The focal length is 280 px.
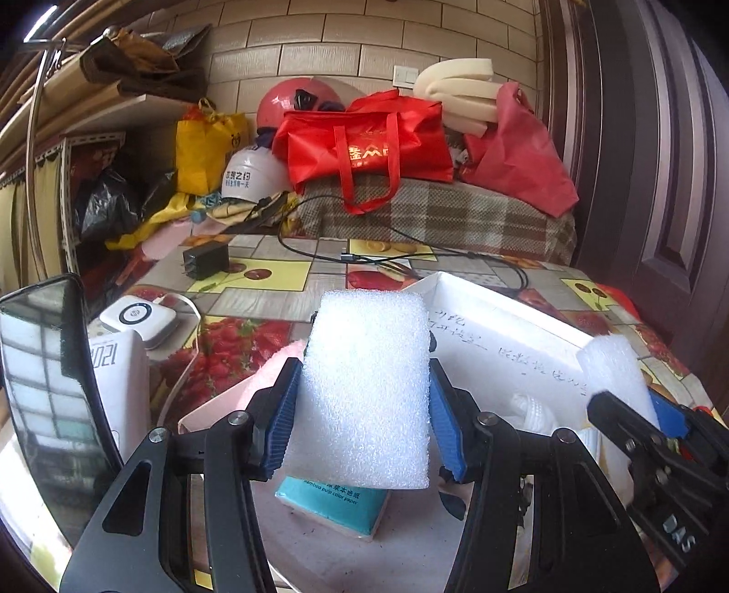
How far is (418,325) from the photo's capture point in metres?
0.116

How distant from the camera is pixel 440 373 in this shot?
0.325ft

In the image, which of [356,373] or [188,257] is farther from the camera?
[188,257]

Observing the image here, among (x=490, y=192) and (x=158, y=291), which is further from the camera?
(x=490, y=192)

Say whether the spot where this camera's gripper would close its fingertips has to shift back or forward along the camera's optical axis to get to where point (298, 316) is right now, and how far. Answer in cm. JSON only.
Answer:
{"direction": "forward", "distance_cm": 15.8}

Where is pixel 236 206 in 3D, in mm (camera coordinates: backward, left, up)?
(-641, 317, 233)

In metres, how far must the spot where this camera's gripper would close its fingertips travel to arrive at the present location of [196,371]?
0.154

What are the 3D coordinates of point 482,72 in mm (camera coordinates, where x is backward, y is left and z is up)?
(-470, -298, 552)

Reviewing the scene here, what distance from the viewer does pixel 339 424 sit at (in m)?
0.094

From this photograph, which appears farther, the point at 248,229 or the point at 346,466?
the point at 248,229

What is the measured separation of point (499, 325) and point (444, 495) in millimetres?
205

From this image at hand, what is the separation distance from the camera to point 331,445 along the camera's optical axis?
0.298 feet

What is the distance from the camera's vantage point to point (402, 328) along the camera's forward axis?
0.376 feet

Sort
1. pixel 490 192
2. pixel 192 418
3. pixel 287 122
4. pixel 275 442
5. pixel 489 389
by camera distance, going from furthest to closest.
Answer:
pixel 490 192 → pixel 287 122 → pixel 489 389 → pixel 192 418 → pixel 275 442

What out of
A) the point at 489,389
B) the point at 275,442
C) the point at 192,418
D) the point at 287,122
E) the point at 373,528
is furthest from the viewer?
the point at 287,122

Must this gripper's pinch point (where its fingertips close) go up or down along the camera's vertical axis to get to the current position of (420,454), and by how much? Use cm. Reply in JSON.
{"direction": "down", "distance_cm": 2.1}

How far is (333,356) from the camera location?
0.354ft

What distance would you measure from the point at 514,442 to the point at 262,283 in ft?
1.104

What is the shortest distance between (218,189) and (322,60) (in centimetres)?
54.8

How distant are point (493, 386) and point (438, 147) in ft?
1.764

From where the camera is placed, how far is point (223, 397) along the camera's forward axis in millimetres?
137

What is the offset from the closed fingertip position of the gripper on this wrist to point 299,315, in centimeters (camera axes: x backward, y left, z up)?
(-16.0, 6.4, 1.6)

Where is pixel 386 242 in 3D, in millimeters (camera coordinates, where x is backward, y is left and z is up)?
(-513, -49, 103)

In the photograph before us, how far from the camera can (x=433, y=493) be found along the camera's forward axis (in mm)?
129

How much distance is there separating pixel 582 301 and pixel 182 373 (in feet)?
1.876

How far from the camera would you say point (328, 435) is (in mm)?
92

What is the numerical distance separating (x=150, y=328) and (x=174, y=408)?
0.327 feet
